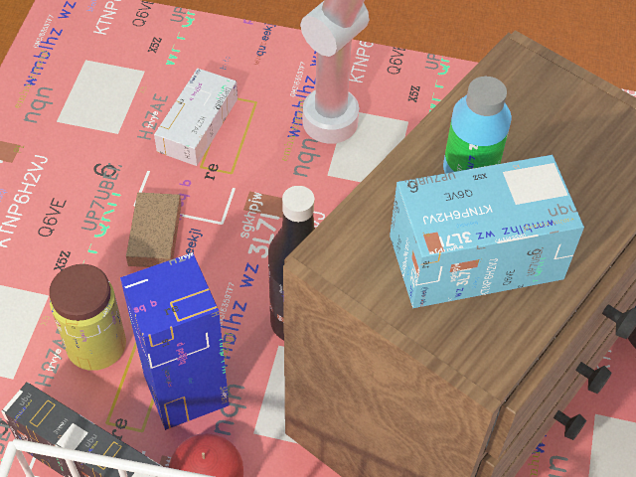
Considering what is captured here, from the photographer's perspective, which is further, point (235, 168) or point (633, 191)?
point (235, 168)

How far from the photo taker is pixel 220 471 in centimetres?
107.0

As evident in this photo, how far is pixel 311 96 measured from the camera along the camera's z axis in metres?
1.372

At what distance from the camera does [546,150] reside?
3.153 feet

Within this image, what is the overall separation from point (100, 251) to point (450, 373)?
570 millimetres

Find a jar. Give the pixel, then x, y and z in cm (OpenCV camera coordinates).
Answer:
(87,316), at (-22.8, 7.7, 110.4)

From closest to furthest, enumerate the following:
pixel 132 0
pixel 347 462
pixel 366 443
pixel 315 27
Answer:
pixel 366 443, pixel 347 462, pixel 315 27, pixel 132 0

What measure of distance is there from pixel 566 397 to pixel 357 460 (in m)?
0.222

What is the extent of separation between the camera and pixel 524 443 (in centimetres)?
101.9

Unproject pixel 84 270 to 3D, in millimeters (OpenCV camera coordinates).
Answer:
(-235, 33, 1125)

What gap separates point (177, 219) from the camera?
1.293m

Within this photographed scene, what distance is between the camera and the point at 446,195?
83.9cm

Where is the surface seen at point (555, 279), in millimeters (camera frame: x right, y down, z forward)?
(188, 33, 885)

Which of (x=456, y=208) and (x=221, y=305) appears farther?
(x=221, y=305)

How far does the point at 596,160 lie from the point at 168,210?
1.743ft

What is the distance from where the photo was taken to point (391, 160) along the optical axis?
0.952 meters

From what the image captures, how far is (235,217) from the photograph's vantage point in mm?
1313

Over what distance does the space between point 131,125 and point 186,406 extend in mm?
411
